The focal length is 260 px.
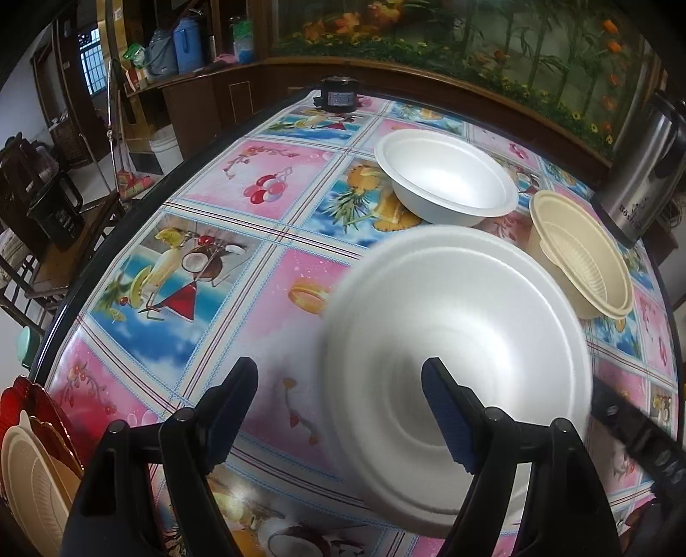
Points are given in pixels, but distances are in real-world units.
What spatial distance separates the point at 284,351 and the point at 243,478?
0.261 ft

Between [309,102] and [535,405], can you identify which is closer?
[535,405]

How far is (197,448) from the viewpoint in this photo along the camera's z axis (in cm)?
6.1

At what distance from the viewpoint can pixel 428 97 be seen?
818mm

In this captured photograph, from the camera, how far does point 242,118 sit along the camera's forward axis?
3.498ft

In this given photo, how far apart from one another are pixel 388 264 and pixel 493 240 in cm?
6.6

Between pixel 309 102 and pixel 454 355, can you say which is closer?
pixel 454 355

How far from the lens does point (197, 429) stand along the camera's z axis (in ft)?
0.213

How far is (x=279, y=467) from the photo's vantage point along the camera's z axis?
0.375 feet

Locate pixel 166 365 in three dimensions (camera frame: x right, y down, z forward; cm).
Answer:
(-11.2, 4.9, 13.9)

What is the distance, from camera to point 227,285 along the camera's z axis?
0.173m

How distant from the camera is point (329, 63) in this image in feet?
2.647

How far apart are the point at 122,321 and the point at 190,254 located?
0.079 meters

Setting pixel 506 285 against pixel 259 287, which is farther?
pixel 259 287

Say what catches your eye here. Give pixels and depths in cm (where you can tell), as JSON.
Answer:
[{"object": "white foam bowl", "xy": [446, 176], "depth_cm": 23.2}, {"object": "beige ribbed plate", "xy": [30, 480]}, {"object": "worktop", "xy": [275, 180], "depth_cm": 23.9}, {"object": "large white foam plate", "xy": [463, 343], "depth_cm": 14.8}, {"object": "red plate", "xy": [26, 399]}]

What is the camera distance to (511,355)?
0.137 m

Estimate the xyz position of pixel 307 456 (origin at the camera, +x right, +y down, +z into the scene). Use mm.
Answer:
(-17, 88, 119)

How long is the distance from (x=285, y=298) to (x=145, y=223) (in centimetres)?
18.0
